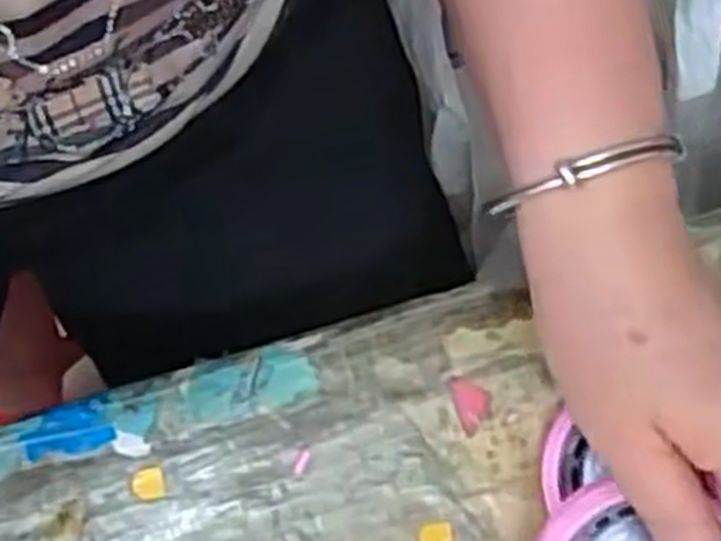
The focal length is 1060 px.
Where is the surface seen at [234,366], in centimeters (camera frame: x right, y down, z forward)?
(-4.6, 3.4, 38.3)

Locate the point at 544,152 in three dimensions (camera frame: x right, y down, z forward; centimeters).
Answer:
(5.6, -3.7, 33.7)

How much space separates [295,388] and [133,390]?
58mm

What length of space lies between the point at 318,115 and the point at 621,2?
138 mm

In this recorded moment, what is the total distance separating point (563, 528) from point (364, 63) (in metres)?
0.21

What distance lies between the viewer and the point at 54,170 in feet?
1.16

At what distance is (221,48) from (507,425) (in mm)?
169

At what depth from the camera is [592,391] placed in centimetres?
33.9

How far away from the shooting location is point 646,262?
0.33 meters

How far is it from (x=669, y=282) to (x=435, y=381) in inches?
3.88

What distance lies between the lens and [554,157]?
0.34 metres

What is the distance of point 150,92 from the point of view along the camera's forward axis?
35.5 cm

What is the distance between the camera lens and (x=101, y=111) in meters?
0.35

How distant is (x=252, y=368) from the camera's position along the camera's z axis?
15.03 inches

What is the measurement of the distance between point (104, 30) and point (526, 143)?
137mm

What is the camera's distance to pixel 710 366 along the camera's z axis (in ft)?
1.05

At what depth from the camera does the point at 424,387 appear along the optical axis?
1.282 ft

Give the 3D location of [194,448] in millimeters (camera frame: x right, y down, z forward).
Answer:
(-58, 61, 371)
